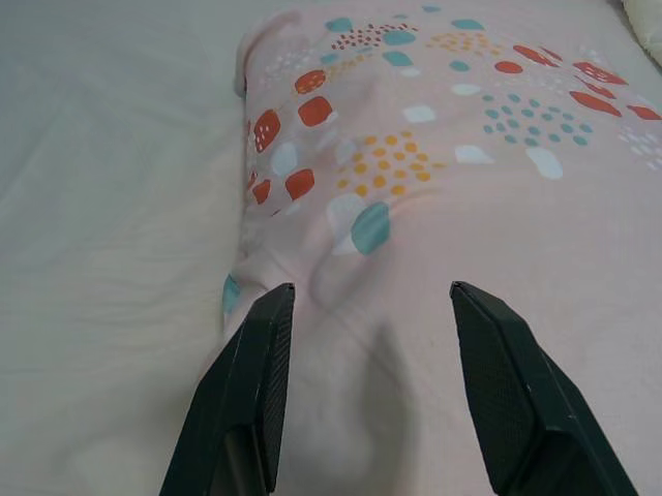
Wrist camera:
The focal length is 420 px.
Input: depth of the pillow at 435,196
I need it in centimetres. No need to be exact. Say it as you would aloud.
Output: twenty centimetres
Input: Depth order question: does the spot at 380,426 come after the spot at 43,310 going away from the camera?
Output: no
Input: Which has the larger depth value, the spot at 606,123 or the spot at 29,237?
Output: the spot at 29,237
